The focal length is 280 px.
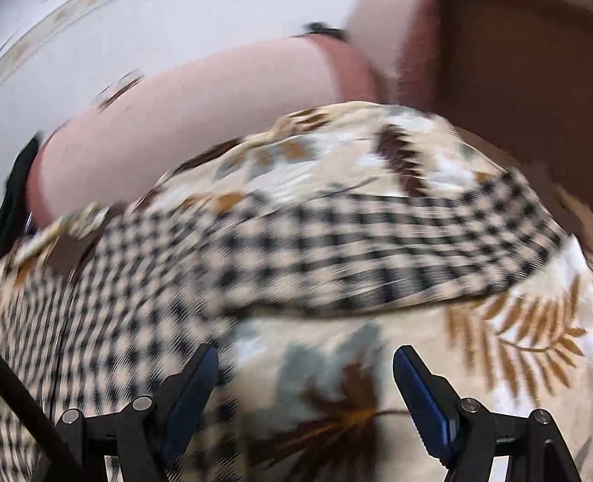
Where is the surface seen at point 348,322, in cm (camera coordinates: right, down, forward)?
(3.6, 5.6, 18.6)

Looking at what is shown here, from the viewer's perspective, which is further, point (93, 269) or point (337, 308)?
point (93, 269)

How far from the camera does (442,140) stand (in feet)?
1.10

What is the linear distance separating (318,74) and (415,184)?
0.32 m

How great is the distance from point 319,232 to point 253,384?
125mm

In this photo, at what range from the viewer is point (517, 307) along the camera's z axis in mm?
158

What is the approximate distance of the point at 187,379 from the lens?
0.262 ft

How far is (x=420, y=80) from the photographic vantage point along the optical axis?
49.0 cm

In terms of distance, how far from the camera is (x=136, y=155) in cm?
42.6

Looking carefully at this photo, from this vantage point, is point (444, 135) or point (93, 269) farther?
point (444, 135)

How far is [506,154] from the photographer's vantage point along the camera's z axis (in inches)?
14.88

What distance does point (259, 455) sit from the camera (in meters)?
0.13

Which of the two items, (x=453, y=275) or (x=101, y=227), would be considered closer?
(x=453, y=275)

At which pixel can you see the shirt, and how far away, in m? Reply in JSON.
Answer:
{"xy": [141, 279], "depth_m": 0.234}

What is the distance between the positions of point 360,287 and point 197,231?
0.19 metres

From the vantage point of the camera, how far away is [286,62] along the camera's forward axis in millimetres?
452

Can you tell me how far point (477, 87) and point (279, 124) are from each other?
1.371 feet

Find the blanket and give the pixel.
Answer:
(535,391)

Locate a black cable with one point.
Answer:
(11, 396)

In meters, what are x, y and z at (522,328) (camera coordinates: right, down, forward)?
(0.167, 0.059, 0.145)
